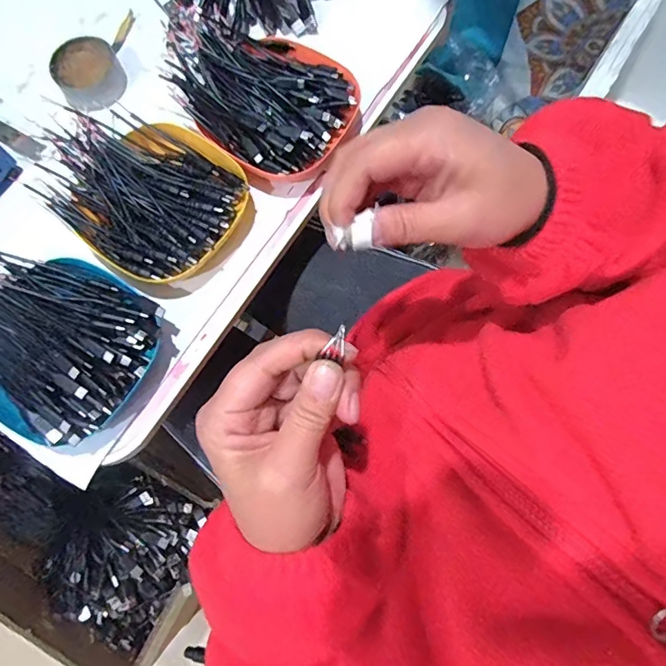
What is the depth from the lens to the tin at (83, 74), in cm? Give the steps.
Edges: (67, 41), (109, 107)
Physical span parallel to the image plane ≈ 7.9 cm
Span in pixels = √((109 - 67)² + (107 - 41)²) = 78 px
Focal length ≈ 470 px
Distance from the camera = focal length × physical span / span in pixels = 470 × 7.9 / 78 = 47.6 cm
